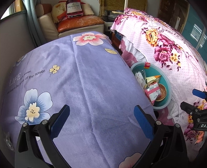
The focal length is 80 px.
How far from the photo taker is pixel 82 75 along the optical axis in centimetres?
22.0

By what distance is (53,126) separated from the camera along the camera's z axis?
63 millimetres

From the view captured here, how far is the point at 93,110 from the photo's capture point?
0.171 m

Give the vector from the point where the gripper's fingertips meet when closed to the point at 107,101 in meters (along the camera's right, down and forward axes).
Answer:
(0.014, 0.007, 0.051)

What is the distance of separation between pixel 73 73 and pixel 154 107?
0.291 metres

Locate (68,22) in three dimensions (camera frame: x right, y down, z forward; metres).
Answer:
(-0.442, -0.828, 0.762)

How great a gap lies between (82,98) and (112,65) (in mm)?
137

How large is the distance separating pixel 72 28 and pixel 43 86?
3.028 ft

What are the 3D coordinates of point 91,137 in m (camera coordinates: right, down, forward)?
(-0.021, 0.112, 0.140)

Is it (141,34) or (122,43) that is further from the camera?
(122,43)

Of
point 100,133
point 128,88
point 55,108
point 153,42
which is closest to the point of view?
point 100,133

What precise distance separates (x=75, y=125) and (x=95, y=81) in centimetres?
12.0

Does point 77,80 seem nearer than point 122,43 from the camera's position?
Yes

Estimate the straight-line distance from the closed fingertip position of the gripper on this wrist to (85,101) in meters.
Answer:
0.064

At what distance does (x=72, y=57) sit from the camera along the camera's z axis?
25.5 cm

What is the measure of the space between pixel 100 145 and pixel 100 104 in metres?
0.095

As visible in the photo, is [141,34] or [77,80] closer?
[77,80]

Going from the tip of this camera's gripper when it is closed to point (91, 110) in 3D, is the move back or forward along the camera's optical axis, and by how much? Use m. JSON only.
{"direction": "forward", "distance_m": 0.040}

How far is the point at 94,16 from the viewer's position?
2.915 feet

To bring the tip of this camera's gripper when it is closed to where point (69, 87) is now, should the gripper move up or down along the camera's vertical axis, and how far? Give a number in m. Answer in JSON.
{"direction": "up", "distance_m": 0.026}

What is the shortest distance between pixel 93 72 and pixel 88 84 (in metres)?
0.042

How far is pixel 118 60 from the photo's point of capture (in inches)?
10.00

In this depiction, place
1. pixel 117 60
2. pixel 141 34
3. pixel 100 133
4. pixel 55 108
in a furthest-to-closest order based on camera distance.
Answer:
pixel 141 34
pixel 117 60
pixel 55 108
pixel 100 133

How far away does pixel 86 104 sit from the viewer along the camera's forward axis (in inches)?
7.03

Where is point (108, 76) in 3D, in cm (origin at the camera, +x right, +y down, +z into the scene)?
(1.9, -2.1, 22.0)

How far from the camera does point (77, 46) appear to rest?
0.286 meters

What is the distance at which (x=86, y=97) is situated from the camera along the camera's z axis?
187 mm
